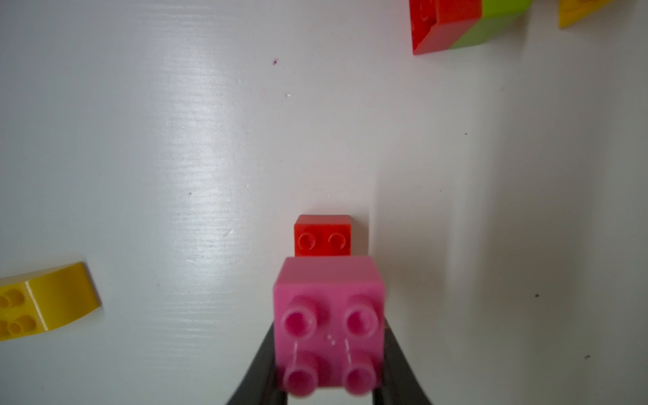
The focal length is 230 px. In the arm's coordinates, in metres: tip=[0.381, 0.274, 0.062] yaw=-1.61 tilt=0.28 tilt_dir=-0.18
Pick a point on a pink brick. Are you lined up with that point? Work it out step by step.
Pink brick: at (329, 298)
Spot straight below the gripper: (327, 329)
Error right in the picture ≈ -0.001 m
Error up in the picture ≈ 0.030 m
Picture right, in the arm's axes = (cos(yaw), sin(yaw)) = (cos(-1.61), sin(-1.61)) = (-0.039, -0.999)
Picture up, in the arm's axes = (-sin(yaw), cos(yaw)) = (0.999, -0.039)
Move = error right × picture right + error up × picture up = -0.001 × (-0.039, -0.999) + 0.030 × (0.999, -0.039) = (0.030, 0.000) m
Goal = tip + move = (0.381, 0.274) + (0.030, 0.000) = (0.411, 0.274) m
Distance to move = √(0.030² + 0.000²) = 0.030 m
Lined up (within 0.02 m)? 0.030 ≥ 0.02, so no
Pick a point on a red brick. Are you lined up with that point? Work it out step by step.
Red brick: at (323, 235)
Spot straight below the gripper: (327, 329)
Error right in the picture ≈ -0.001 m
Error up in the picture ≈ 0.028 m
Picture right, in the arm's axes = (cos(yaw), sin(yaw)) = (cos(-1.61), sin(-1.61)) = (-0.039, -0.999)
Picture up, in the arm's axes = (-sin(yaw), cos(yaw)) = (0.999, -0.039)
Move = error right × picture right + error up × picture up = -0.001 × (-0.039, -0.999) + 0.028 × (0.999, -0.039) = (0.028, 0.000) m
Goal = tip + move = (0.381, 0.274) + (0.028, 0.000) = (0.409, 0.274) m
Distance to move = √(0.028² + 0.000²) = 0.028 m
Lined up (within 0.02 m)? 0.028 ≥ 0.02, so no
